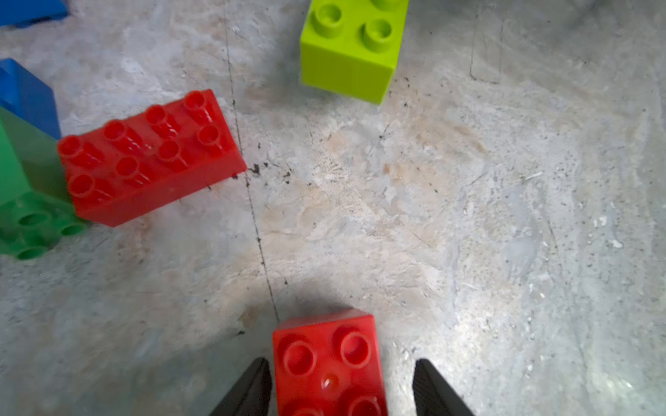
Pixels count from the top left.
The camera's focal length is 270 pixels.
Depth of the spot at pixel (473, 76) from the viewer?
A) 11.3 inches
B) 6.1 inches
C) 20.8 inches
D) 38.4 inches
B)
ok so the small red brick @ (330, 380) and the spot at pixel (335, 75), which one is further away from the camera in this shot
A) the spot at pixel (335, 75)
B) the small red brick @ (330, 380)
A)
Which object, the spot at pixel (349, 350) or the spot at pixel (251, 132), has more distance to the camera?
A) the spot at pixel (251, 132)
B) the spot at pixel (349, 350)
A)
The spot at pixel (431, 240) is further than the spot at pixel (368, 352) by how much?
A) 0.6 inches
B) 1.1 inches
C) 1.9 inches
C)
Depth to the spot at pixel (181, 42), please.
A) 2.9 inches
B) 5.8 inches
B)
need distance the small red brick @ (330, 380) to the spot at pixel (251, 132)
A) 2.0 inches
B) 4.3 inches
C) 9.5 inches
B)
distance the spot at pixel (335, 75) and the spot at pixel (473, 76)
A) 6.5 inches
B) 1.6 inches
C) 4.0 inches
D) 2.5 inches
C)
